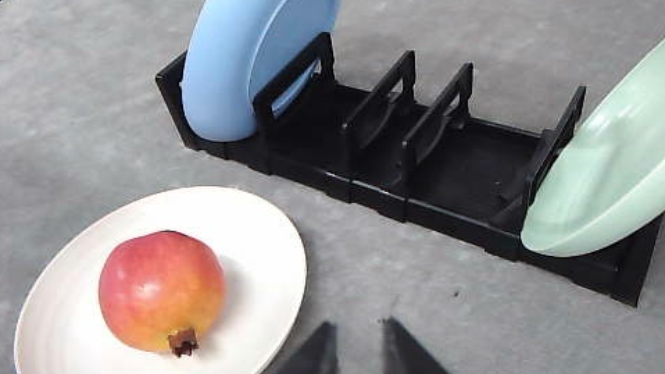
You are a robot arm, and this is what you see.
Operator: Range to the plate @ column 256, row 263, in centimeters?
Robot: 46.8 centimeters.
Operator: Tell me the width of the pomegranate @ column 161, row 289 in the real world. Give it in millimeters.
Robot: 78 millimeters.
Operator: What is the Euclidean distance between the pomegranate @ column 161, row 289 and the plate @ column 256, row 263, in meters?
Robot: 0.094 meters.
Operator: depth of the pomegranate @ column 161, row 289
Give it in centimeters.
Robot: 38.5 centimeters.
